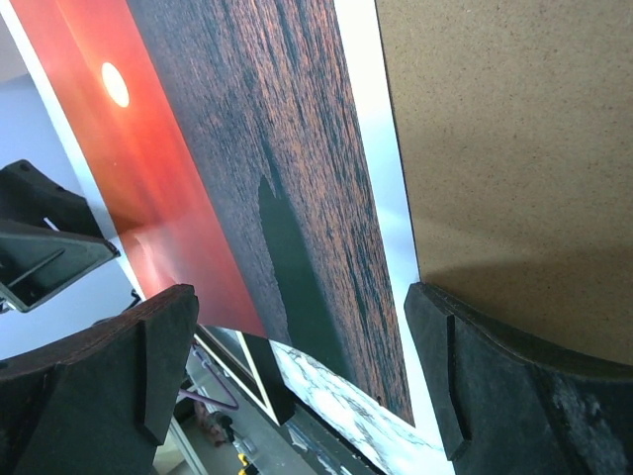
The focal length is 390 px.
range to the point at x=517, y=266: 11.6 centimeters
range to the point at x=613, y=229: 9.1 centimeters
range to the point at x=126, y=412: 9.3 centimeters
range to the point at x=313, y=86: 14.1 centimeters
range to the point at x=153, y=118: 24.4 centimeters
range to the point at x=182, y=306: 13.1 centimeters
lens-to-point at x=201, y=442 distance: 293.4 centimeters
